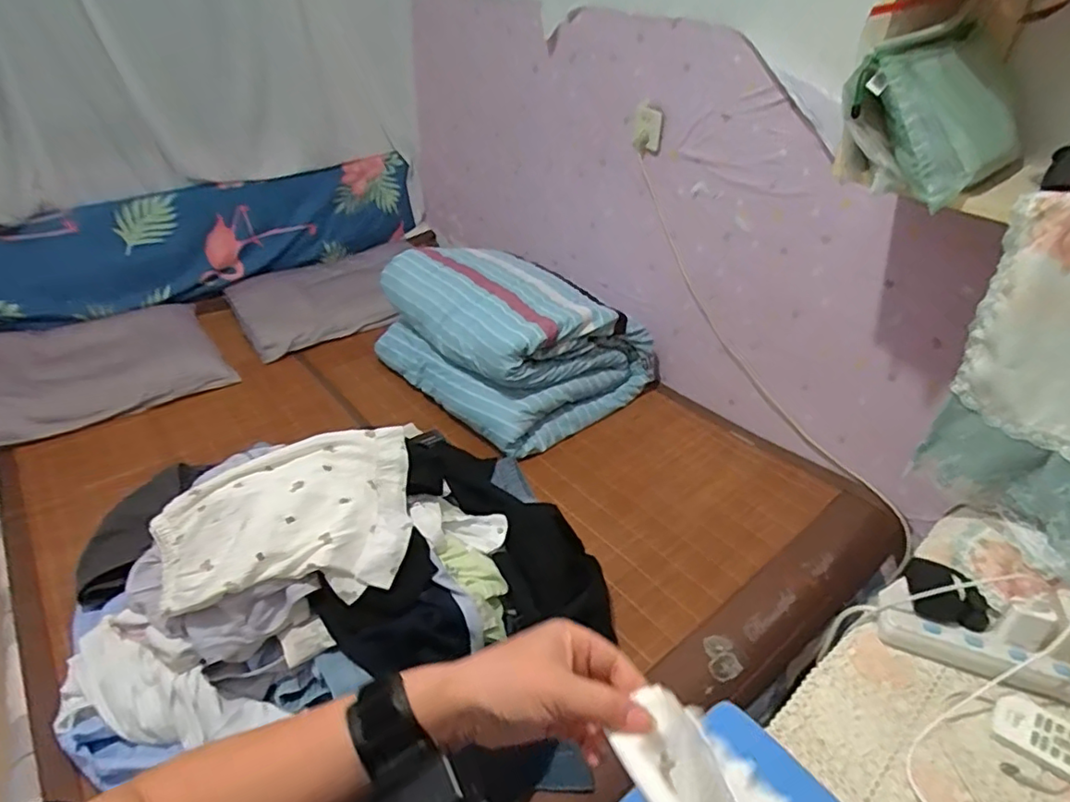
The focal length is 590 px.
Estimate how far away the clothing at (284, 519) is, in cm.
91.5
